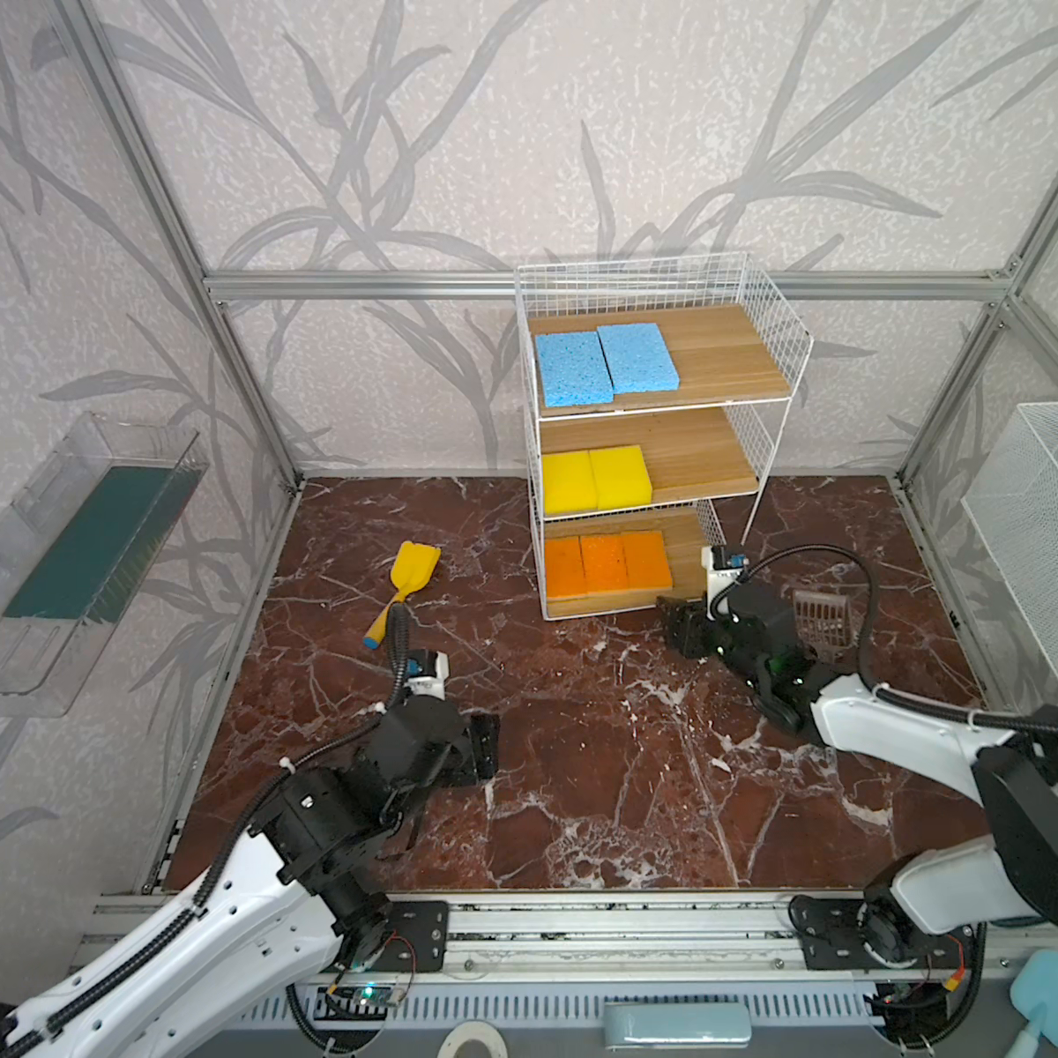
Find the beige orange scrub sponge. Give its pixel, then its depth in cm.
(574, 564), 106.8 cm
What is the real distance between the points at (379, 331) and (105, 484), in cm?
45.0
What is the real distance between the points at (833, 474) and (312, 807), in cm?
108.0
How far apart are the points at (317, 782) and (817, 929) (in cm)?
59.6
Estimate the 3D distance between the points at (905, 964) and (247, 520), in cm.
114.4
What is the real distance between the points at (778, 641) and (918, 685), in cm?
42.1
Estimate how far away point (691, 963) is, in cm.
74.2
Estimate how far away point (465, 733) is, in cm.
66.8
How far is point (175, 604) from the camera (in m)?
0.93
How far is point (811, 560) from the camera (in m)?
1.11
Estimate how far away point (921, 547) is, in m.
1.16
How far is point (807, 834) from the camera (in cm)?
83.0
